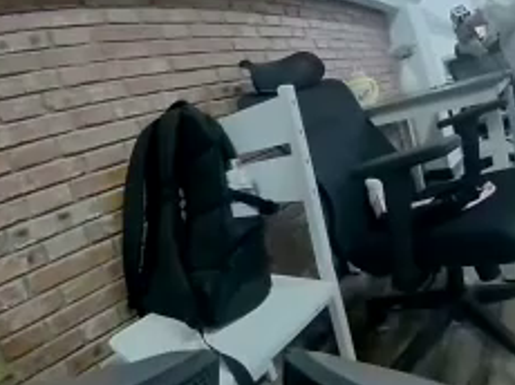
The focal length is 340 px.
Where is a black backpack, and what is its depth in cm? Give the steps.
Position in the image: (198, 263)
Endpoints: (190, 324), (207, 115)
Size in pixels = √((207 − 190)² + (324 − 115)²) = 210 px
Real size ≈ 44.5 cm
Depth = focal length × real size ÷ size in pixels = 340 × 44.5 ÷ 210 = 72.0 cm
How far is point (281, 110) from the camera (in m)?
0.69
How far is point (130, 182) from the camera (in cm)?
79.2
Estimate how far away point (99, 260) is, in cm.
81.0
